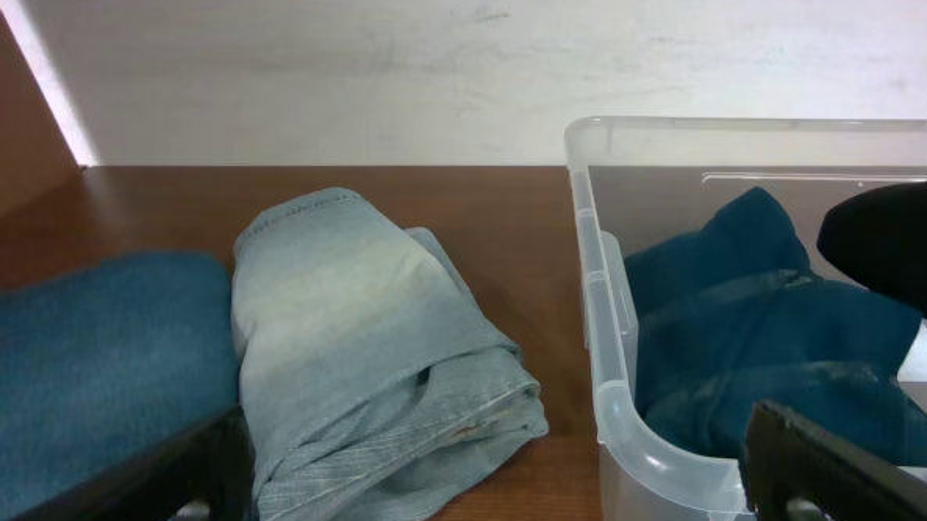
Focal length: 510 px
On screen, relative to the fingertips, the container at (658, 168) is higher.
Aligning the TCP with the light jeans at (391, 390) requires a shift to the left.
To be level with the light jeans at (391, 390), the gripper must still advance 13.1 centimetres.
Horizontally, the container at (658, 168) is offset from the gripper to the right.
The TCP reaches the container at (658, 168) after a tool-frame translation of 11.0 centimetres right, 3.3 centimetres down and 27.4 centimetres forward.
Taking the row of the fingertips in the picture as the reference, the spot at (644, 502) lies below it.
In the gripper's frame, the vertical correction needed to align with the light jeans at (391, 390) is 10.7 centimetres down.
